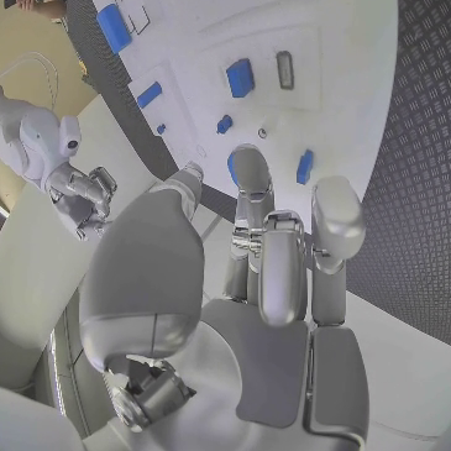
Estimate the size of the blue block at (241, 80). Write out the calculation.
Real size ≈ 2.3 cm
Edges: (236, 62), (245, 95)
Size in pixels = sqrt((245 - 236)^2 + (95 - 62)^2) = 34 px
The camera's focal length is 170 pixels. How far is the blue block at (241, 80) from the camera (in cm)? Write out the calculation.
Depth = focal length * real size / size in pixels = 170 * 2.3 / 34 = 11.5 cm
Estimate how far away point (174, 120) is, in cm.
25.6
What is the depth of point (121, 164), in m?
1.450
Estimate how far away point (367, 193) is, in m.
0.130
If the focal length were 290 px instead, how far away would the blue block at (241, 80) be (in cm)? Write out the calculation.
Depth = focal length * real size / size in pixels = 290 * 2.3 / 34 = 19.6 cm
